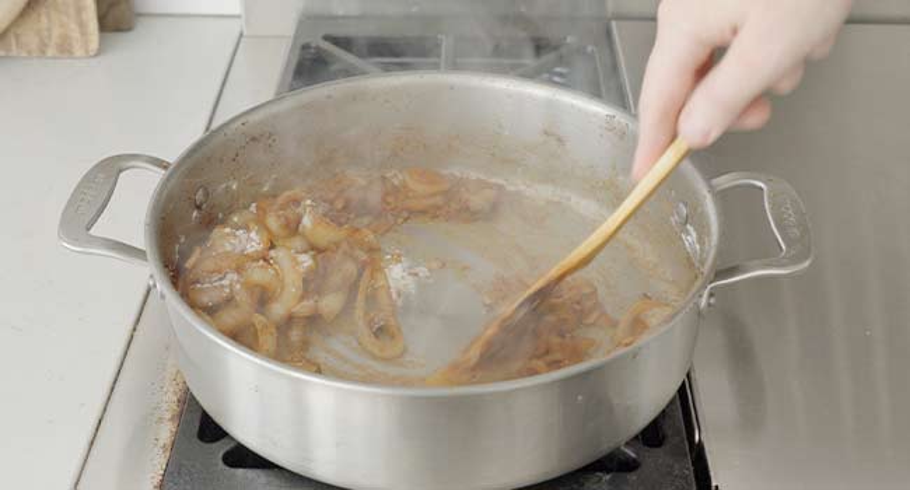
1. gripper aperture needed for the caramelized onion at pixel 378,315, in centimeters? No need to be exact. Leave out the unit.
2
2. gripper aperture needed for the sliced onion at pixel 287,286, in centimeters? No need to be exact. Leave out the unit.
1
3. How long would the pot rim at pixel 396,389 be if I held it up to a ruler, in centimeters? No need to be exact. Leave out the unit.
27
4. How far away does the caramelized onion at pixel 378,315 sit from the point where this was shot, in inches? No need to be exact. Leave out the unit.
36
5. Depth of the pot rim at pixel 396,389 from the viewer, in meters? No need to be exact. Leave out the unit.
0.72
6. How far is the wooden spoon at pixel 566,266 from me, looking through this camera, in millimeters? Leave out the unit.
827
